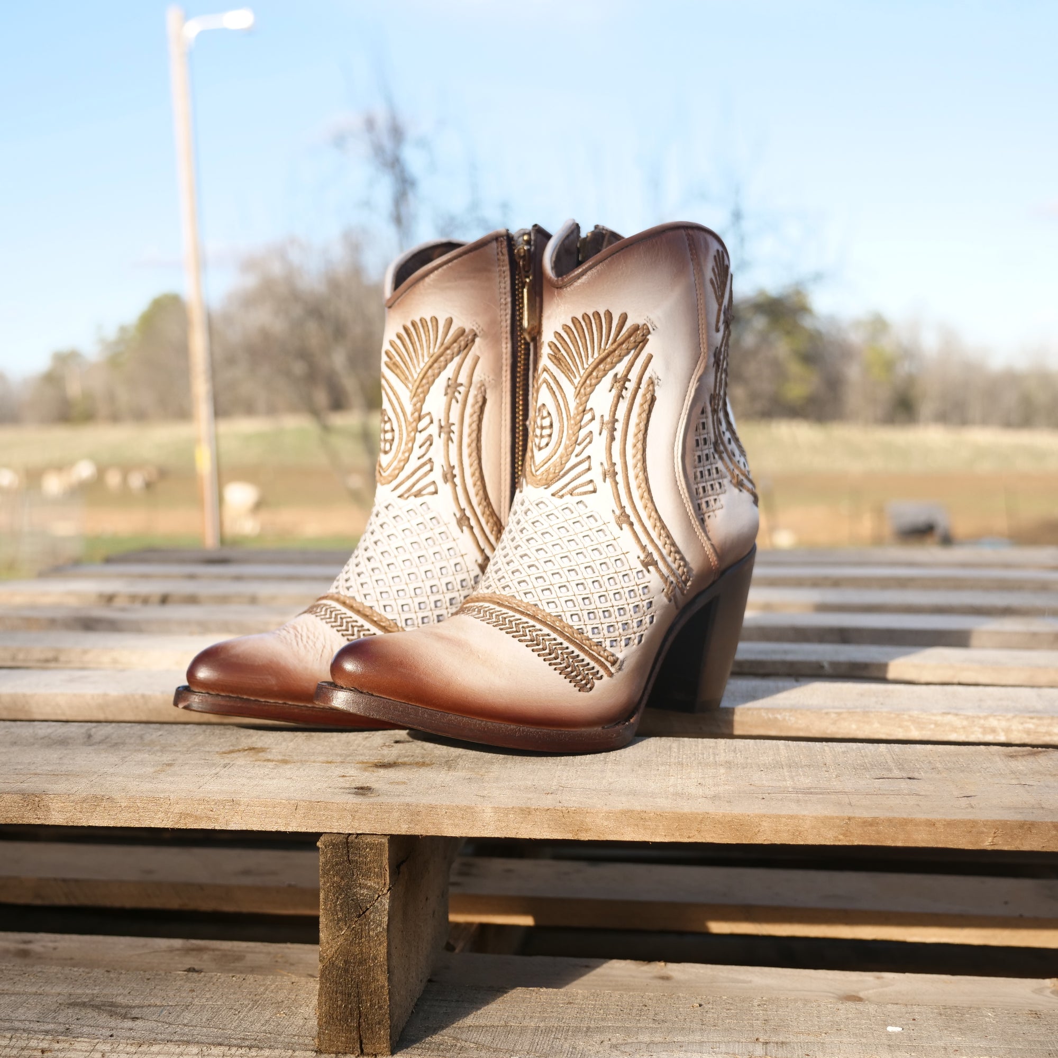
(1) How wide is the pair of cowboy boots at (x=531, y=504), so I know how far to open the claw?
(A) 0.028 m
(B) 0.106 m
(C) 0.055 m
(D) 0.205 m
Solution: D
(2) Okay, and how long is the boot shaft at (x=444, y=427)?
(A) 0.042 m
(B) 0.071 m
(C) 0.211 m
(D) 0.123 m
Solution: C
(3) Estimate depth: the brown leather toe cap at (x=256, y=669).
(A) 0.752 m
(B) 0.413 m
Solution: A
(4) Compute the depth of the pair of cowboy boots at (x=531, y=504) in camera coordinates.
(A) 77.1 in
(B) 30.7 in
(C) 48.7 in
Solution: B
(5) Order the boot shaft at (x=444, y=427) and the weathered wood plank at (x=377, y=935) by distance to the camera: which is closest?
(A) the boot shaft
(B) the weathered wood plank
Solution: B
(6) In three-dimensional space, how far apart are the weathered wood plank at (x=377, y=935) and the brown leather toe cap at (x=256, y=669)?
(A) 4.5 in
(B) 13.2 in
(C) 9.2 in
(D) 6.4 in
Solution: D
